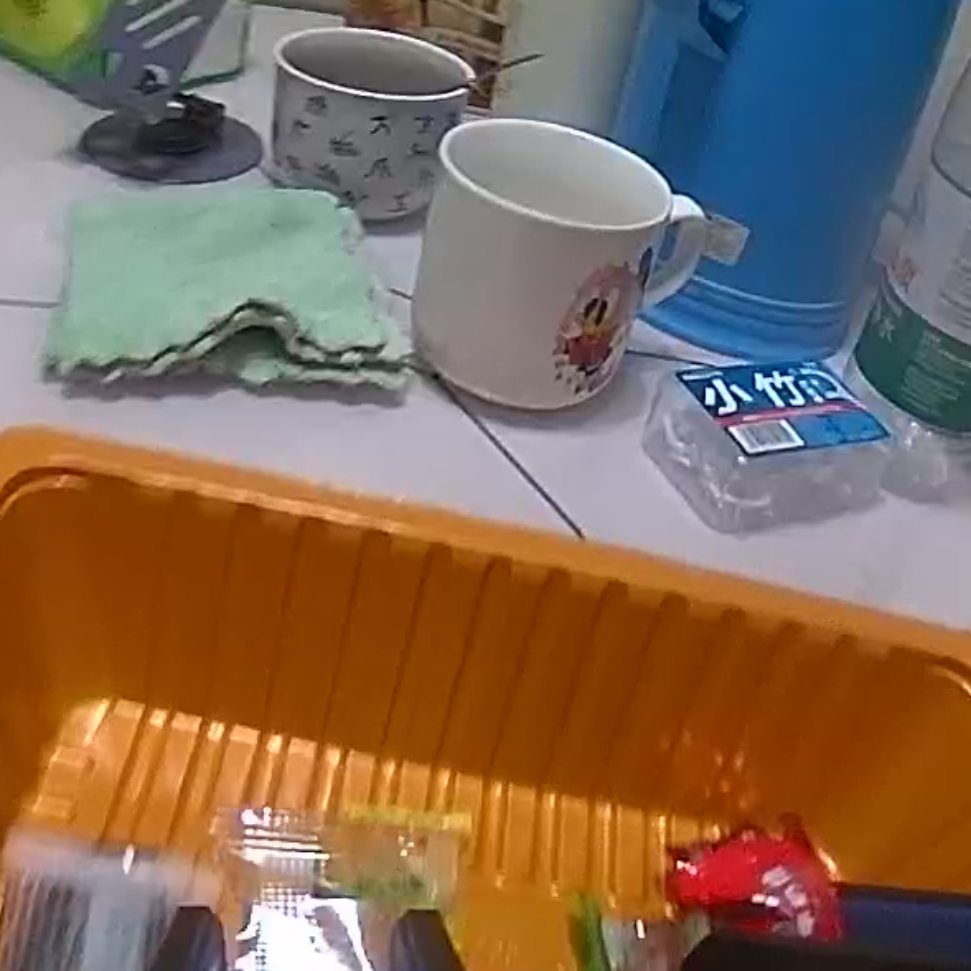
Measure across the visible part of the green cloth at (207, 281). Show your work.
Physical size ≈ 12.0 cm
Edge pixels: (61, 277), (384, 288)
Size in the image = √((384 − 61)² + (288 − 277)²) = 323 px
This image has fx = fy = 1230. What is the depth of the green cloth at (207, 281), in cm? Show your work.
Distance = focal length × physical size / size in the image = 1230 × 12.0 / 323 = 45.7 cm
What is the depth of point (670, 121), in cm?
45.1
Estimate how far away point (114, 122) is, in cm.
57.3
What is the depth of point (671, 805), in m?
0.320
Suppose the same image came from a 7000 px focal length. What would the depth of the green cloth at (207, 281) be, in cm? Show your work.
Distance = focal length × physical size / size in the image = 7000 × 12.0 / 323 = 260.1 cm
